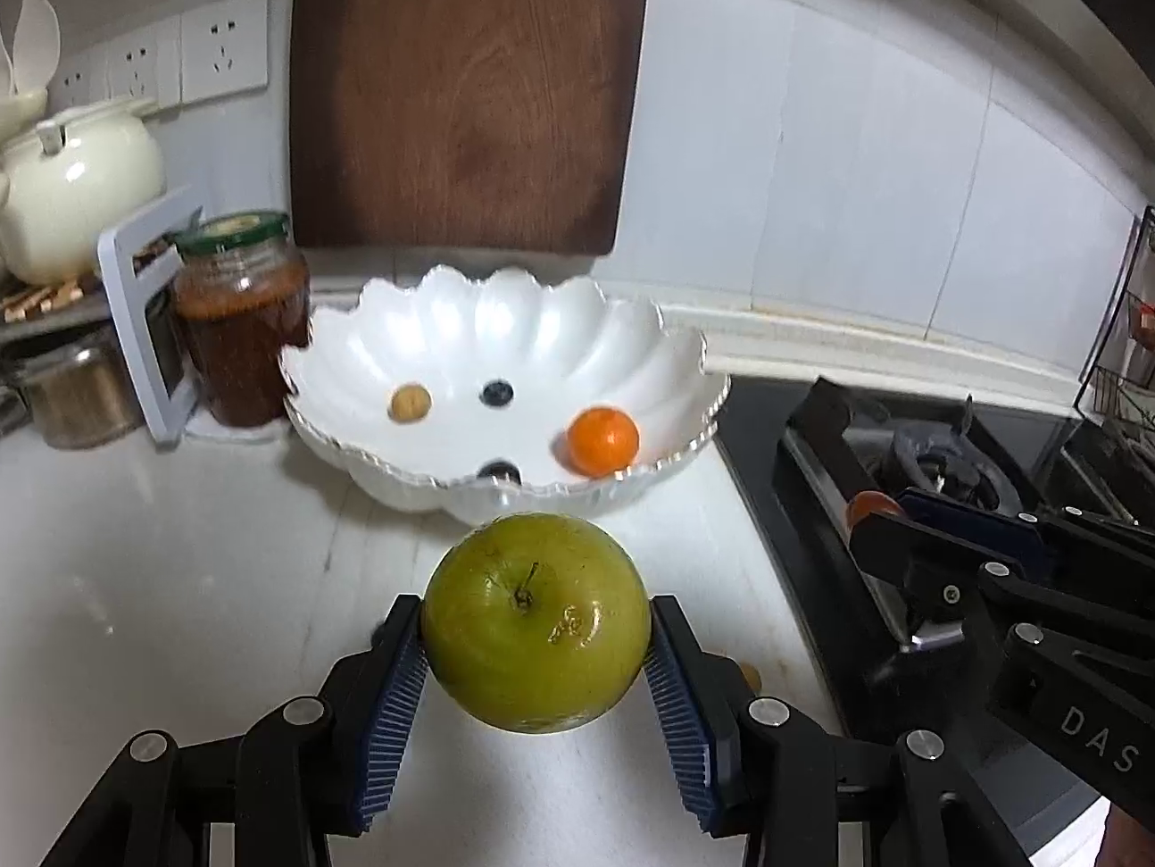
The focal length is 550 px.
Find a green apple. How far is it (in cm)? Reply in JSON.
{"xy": [538, 608], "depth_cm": 9.9}
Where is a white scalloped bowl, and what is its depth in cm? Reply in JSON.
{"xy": [573, 350], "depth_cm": 44.8}
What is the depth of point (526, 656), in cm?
9.5
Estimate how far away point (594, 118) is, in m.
0.356
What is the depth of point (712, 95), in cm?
36.8
